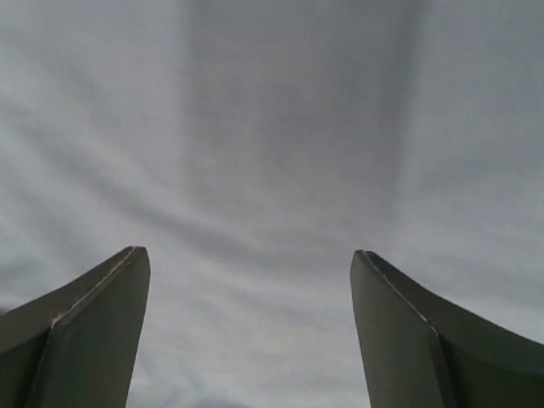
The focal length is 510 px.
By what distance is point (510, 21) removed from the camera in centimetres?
14.0

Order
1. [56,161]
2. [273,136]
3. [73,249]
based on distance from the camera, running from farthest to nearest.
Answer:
[73,249]
[56,161]
[273,136]

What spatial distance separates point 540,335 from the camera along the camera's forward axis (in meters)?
0.189

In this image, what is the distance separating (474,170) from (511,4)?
50 millimetres

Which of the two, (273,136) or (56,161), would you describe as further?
(56,161)

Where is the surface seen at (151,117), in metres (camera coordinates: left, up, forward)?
(0.043, 0.031, 0.179)

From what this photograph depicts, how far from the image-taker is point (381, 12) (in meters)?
0.146

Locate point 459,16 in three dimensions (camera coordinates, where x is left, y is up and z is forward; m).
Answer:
(-0.052, 0.052, 0.142)

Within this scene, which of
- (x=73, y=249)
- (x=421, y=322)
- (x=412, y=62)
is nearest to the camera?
(x=421, y=322)

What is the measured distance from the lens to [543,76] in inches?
5.71

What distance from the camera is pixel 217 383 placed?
0.243 metres

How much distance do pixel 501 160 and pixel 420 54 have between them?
4.2 centimetres

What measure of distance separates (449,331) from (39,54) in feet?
0.527

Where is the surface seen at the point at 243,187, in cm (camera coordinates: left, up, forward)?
(1.0, 0.6, 18.5)

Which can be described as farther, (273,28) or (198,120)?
(198,120)

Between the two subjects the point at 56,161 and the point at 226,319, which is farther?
the point at 226,319

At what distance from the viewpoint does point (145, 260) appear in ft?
0.485

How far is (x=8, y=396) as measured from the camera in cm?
6.6

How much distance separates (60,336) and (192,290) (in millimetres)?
134

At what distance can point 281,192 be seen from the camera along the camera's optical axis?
0.599ft

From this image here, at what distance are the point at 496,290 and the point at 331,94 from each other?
0.302 feet

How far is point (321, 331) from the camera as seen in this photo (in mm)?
212

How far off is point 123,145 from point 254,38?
65 millimetres
